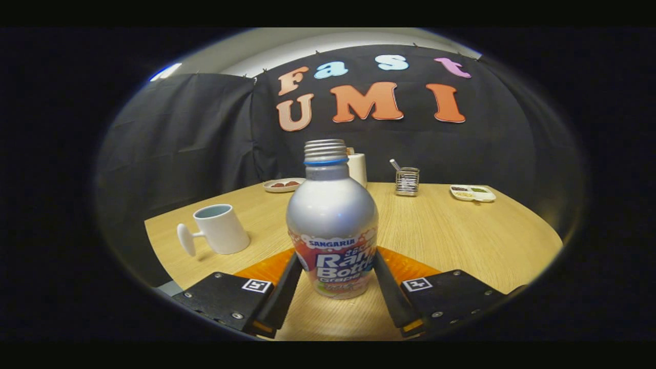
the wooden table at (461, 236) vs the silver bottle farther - the wooden table
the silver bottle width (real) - 2.4 in
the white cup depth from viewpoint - 8.8 in
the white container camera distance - 21.5 in
